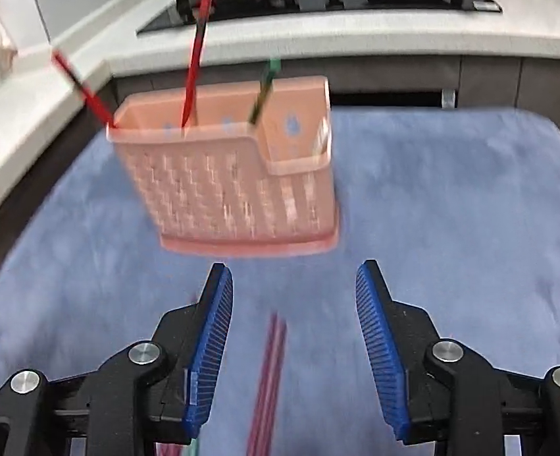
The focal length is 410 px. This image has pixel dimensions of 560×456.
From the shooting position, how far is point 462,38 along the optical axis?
22.50 inches

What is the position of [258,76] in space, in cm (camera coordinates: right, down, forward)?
(-3.9, -27.2, 70.0)

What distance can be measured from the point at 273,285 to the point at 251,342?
0.059 m

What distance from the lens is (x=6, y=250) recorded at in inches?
20.44

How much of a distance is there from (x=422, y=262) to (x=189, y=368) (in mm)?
313

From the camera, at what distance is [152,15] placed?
87.0cm

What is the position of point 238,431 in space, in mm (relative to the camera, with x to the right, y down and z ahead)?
(-32, 156, 282)

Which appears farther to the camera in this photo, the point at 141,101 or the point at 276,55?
the point at 276,55

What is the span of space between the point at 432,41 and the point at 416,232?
39.2cm

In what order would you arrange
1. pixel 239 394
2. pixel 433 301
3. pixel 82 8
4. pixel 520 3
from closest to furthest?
pixel 239 394
pixel 433 301
pixel 520 3
pixel 82 8

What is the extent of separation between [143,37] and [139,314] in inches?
24.79

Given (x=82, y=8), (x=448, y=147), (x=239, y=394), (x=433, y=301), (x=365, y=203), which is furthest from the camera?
(x=82, y=8)

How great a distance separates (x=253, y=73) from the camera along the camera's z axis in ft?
2.291

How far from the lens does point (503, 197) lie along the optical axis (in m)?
0.387

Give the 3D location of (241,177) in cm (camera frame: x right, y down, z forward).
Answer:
(-3.1, -4.0, 32.5)

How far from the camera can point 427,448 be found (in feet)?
0.814

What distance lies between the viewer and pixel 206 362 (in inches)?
3.43

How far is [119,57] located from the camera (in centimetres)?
70.0

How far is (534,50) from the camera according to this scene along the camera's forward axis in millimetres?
552

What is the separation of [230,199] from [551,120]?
679mm

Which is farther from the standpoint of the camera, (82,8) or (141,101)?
(82,8)

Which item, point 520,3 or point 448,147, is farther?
point 520,3

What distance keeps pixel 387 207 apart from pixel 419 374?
344 millimetres
